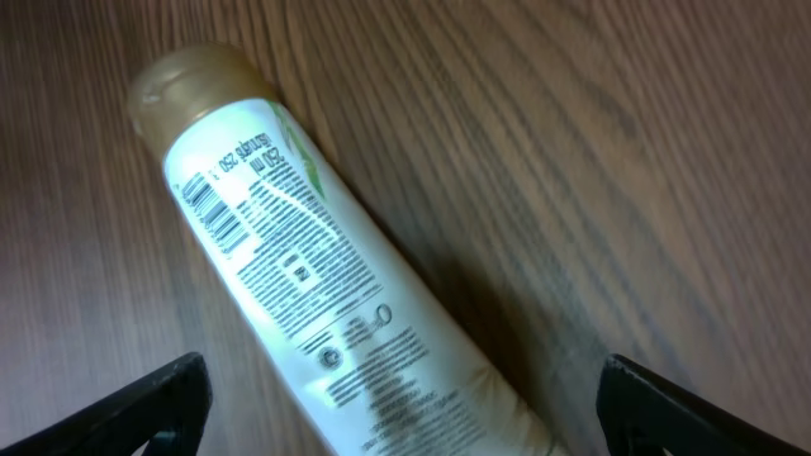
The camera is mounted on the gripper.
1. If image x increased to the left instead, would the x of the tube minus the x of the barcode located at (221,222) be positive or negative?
negative
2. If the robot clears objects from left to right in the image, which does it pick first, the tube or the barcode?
the barcode
